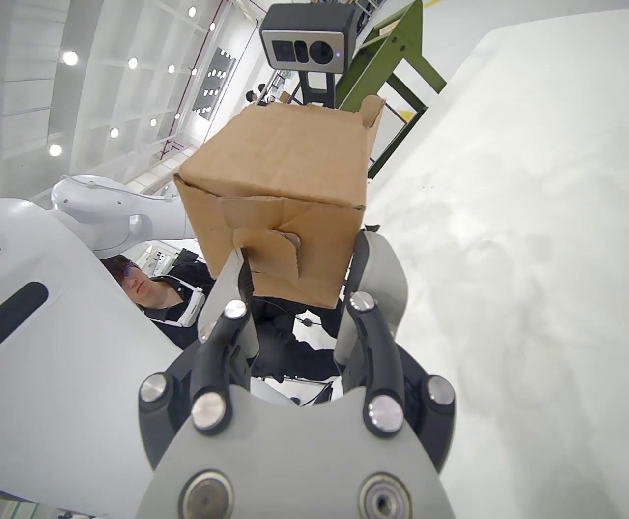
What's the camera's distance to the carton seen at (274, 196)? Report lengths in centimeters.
10.6 cm
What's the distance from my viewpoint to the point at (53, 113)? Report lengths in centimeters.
336.9 cm
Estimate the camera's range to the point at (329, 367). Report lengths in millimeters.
986 mm
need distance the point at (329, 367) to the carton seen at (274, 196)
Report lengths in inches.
40.4 in
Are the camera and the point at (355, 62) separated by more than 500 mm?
yes
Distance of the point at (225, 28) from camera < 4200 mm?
no
